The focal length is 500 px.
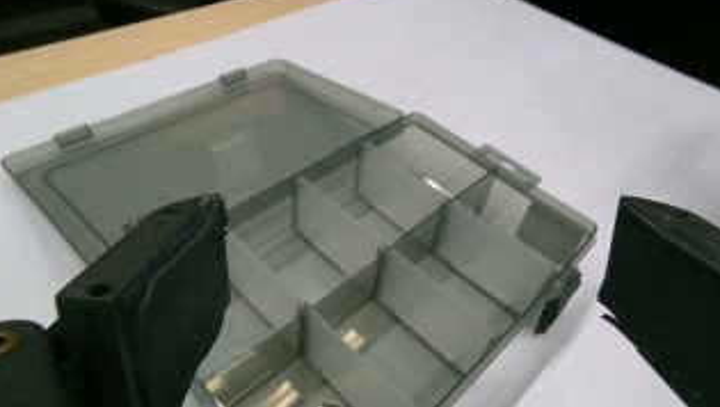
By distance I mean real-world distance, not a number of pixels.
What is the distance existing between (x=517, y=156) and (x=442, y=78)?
106 millimetres

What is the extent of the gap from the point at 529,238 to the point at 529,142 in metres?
0.110

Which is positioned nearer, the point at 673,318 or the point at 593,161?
the point at 673,318

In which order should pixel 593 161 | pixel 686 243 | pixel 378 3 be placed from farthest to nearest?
pixel 378 3 > pixel 593 161 > pixel 686 243

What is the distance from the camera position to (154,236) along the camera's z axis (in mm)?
85

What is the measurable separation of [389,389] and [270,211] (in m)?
0.128

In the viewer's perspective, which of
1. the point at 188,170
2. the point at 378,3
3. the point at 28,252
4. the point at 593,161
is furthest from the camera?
the point at 378,3

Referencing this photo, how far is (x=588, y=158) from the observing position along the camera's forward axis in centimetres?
36.4

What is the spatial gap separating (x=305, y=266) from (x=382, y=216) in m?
0.060

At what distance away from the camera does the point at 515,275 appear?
243mm

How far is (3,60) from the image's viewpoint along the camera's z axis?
1.313 feet

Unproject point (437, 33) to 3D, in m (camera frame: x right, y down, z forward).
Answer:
(0.076, -0.165, 0.484)

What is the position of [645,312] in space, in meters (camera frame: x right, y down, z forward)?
(0.051, 0.019, 0.085)

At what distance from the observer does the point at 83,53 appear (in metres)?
0.412

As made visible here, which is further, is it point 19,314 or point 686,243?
point 19,314

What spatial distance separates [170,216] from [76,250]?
0.590 feet

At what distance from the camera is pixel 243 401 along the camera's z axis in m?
0.211

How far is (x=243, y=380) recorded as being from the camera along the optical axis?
7.77 inches

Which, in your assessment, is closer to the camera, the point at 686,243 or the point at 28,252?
the point at 686,243

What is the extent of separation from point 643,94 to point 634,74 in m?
0.038

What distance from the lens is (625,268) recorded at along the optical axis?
0.091 m

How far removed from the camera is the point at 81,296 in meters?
0.069

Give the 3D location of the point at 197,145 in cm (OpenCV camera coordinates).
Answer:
(-10.3, -3.7, 32.5)
